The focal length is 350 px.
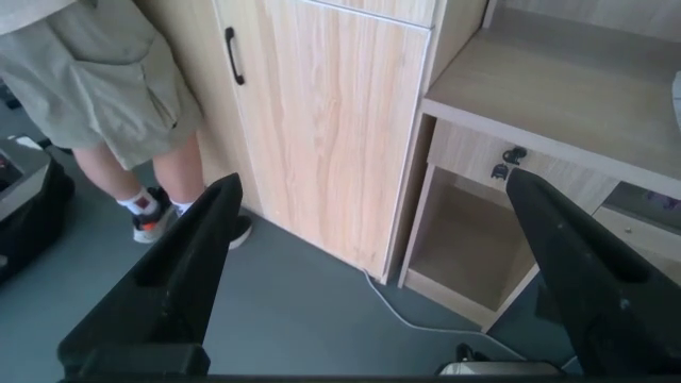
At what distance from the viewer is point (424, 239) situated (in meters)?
1.058

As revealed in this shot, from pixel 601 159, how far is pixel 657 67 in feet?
1.058

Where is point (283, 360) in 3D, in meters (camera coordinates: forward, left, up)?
(0.981, 0.162, -0.450)

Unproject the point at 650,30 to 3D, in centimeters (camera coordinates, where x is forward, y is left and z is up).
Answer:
(71.3, -64.6, 35.9)

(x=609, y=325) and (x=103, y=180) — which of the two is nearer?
(x=609, y=325)

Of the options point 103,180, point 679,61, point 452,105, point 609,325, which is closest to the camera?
point 609,325

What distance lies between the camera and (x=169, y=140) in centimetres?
81.2

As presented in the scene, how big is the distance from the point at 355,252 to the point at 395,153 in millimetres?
411

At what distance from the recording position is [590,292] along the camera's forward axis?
8.4 cm

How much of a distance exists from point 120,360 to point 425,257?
1.028 m

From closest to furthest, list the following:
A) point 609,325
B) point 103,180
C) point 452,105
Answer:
point 609,325 → point 452,105 → point 103,180

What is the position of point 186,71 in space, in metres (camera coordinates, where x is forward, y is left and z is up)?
(0.843, 0.379, 0.320)

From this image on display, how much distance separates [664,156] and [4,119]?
2.284 meters

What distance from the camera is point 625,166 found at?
483mm

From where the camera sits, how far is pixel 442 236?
1.083 metres

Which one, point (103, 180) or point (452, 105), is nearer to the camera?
point (452, 105)

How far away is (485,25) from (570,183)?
397 millimetres

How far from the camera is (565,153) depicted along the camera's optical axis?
51.3cm

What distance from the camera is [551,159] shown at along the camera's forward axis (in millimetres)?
541

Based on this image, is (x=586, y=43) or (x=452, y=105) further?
(x=586, y=43)

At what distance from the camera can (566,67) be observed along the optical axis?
0.639 m

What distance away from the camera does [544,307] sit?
1.051 meters

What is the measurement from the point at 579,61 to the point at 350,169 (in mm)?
494
